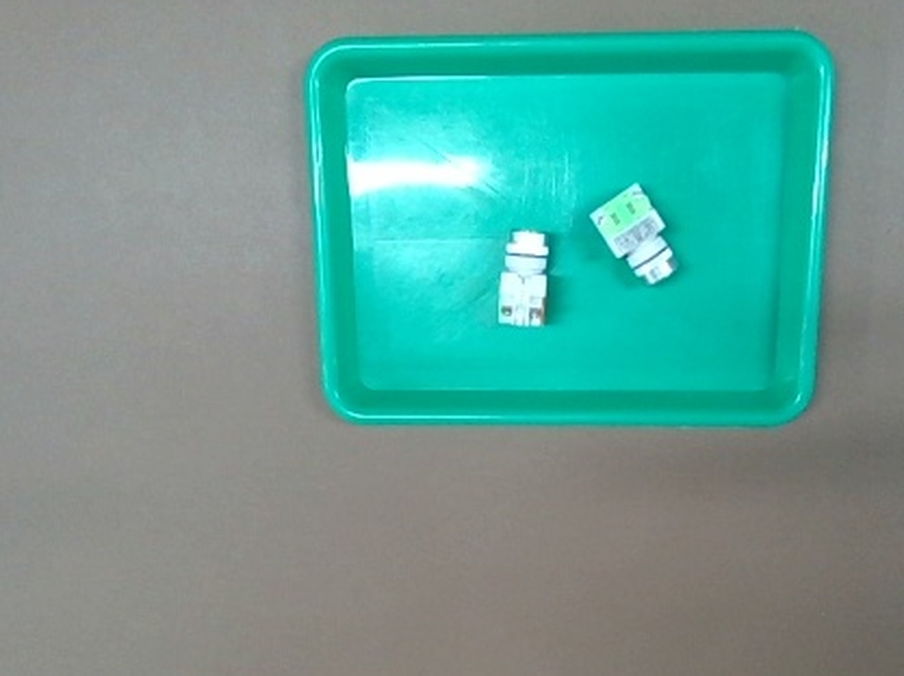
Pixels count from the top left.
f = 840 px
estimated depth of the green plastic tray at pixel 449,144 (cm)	56.7
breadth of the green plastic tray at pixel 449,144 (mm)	334
